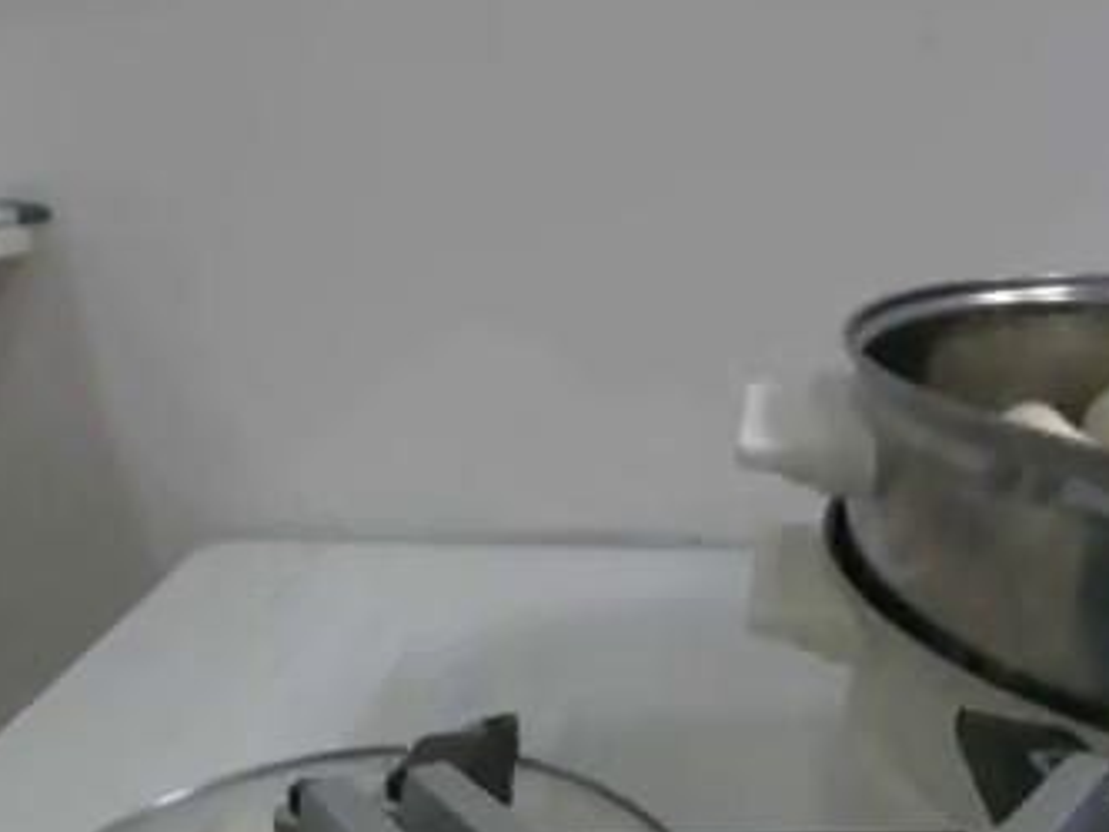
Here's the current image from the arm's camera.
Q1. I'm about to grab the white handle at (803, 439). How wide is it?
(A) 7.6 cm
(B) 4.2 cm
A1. (B)

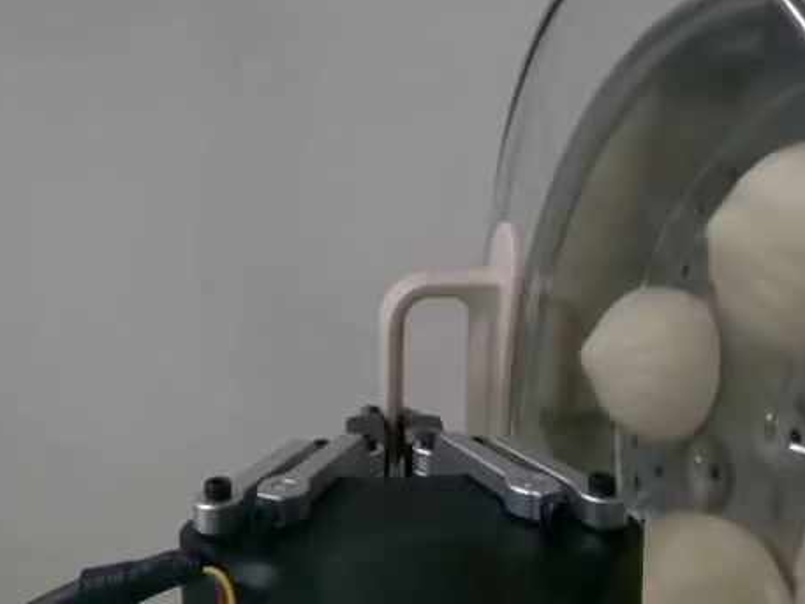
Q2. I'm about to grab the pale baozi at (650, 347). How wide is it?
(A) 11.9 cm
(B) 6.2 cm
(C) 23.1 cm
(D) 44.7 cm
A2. (B)

